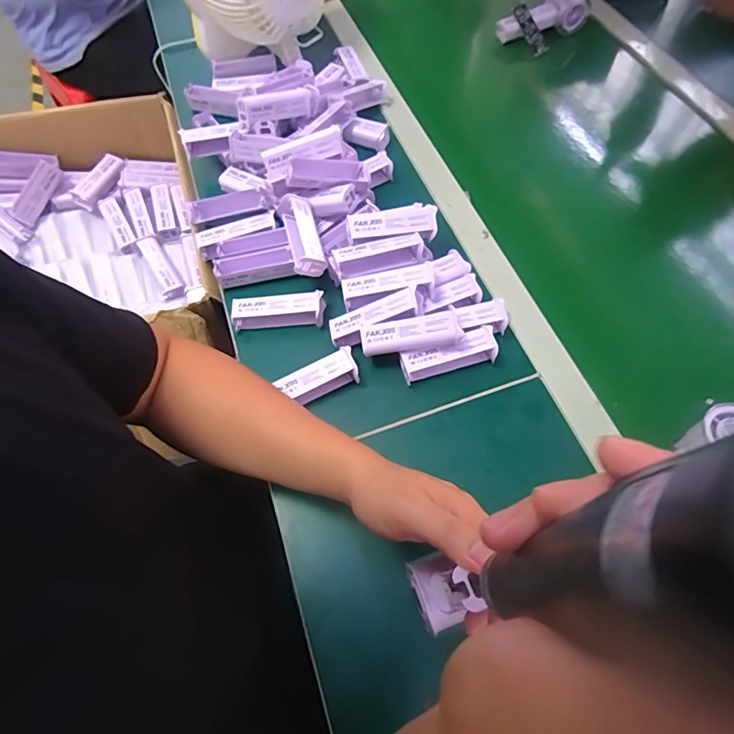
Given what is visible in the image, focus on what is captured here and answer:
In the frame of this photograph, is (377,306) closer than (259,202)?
Yes

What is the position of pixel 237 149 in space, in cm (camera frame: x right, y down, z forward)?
(-17.0, -28.7, 60.9)

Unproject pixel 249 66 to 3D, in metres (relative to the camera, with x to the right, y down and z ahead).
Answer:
(-0.186, -0.474, 0.729)

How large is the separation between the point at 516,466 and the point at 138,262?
0.624 m

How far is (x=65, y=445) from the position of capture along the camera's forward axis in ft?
0.815

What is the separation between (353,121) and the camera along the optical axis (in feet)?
2.158

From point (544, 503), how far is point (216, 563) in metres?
0.301

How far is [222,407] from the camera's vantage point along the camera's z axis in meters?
0.396

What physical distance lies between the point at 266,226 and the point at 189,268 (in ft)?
0.663

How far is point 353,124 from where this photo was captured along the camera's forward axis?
0.659 metres

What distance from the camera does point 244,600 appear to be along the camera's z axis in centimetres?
36.1

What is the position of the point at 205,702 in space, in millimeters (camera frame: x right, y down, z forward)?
(-100, 209, 288)

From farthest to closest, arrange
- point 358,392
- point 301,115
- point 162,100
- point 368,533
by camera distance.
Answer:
point 162,100 > point 301,115 > point 358,392 > point 368,533

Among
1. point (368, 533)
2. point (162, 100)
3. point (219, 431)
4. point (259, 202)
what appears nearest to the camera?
point (219, 431)

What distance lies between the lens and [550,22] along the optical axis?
0.806 m

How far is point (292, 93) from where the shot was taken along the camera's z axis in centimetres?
62.6

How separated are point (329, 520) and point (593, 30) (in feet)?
3.203

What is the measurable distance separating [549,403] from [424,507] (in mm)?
243

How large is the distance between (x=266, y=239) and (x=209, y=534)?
345 mm

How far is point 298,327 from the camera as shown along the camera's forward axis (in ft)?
1.735

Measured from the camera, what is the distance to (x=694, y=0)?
2.676ft

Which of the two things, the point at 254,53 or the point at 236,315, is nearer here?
the point at 236,315

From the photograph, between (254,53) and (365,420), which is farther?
(254,53)
